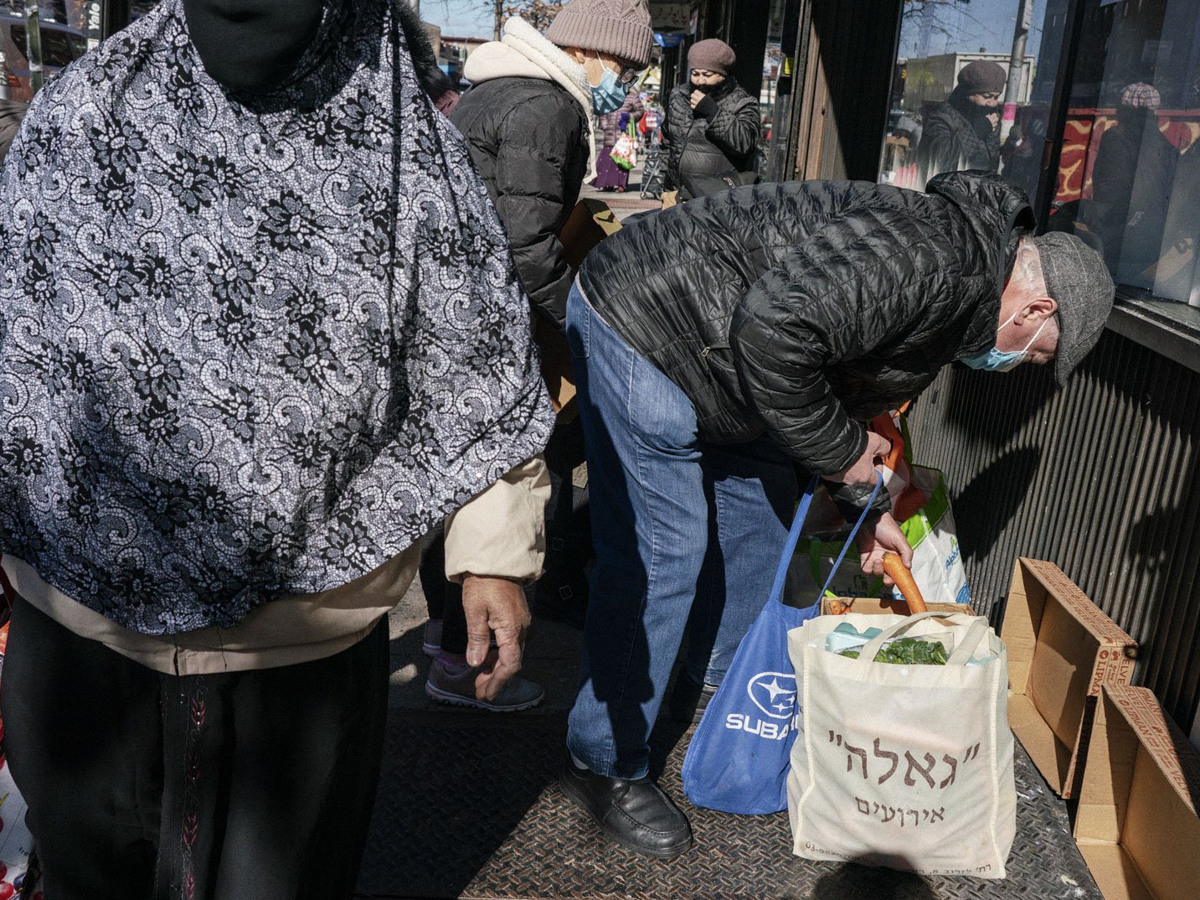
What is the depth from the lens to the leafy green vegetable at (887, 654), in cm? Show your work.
Edge pixels: (838, 654), (947, 654)
True span across the line of sight ≈ 22.9 cm
Span in pixels = 947 − 838 = 109 px
Focal length ≈ 1150 px
Depth = focal length × true span ÷ span in pixels = 1150 × 22.9 ÷ 109 = 241.6 cm
